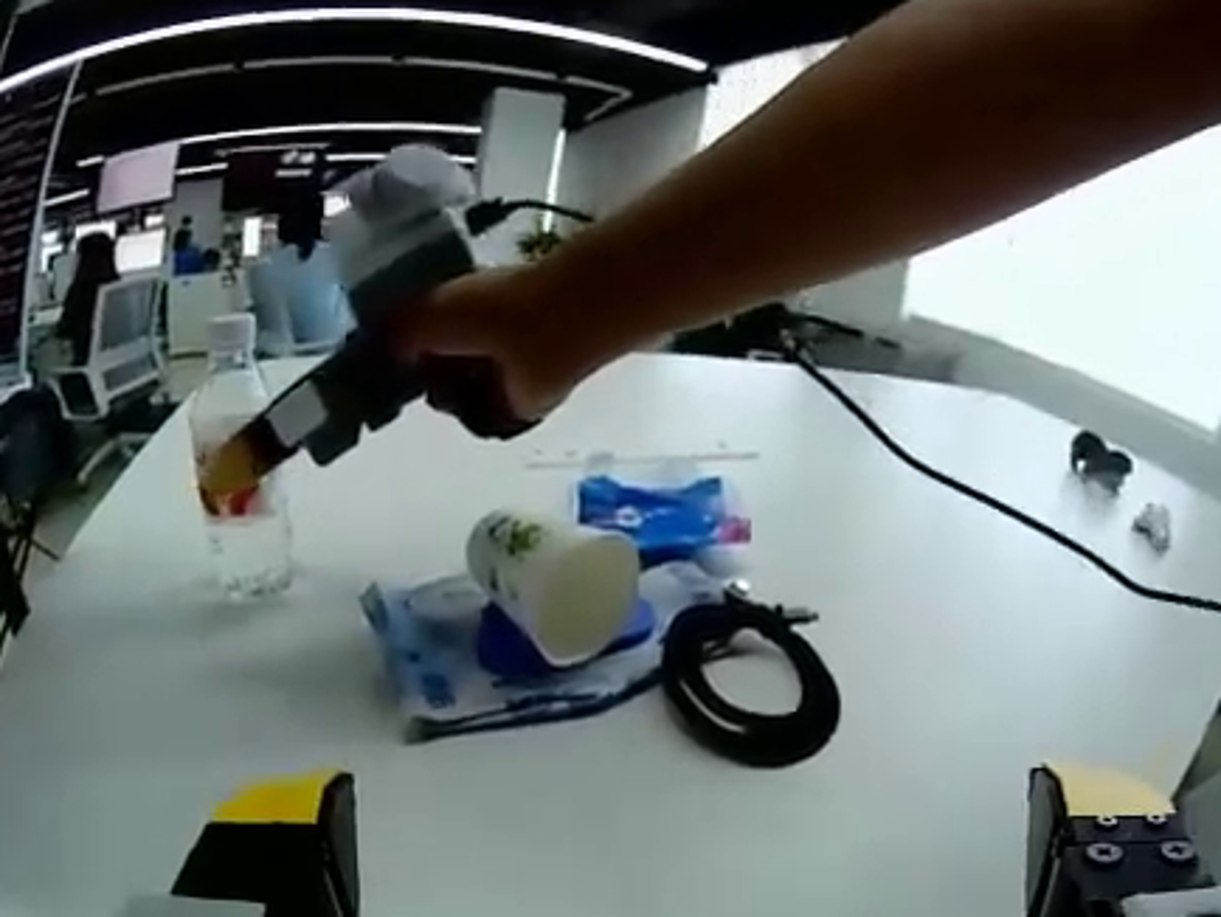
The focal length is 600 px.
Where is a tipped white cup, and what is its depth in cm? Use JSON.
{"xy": [558, 586], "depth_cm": 28.9}
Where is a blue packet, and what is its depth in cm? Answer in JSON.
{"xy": [451, 656], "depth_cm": 30.2}
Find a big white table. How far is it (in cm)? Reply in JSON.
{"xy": [558, 904], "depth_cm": 19.3}
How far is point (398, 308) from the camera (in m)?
0.240
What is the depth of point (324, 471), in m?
0.501
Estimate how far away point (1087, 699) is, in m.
0.350
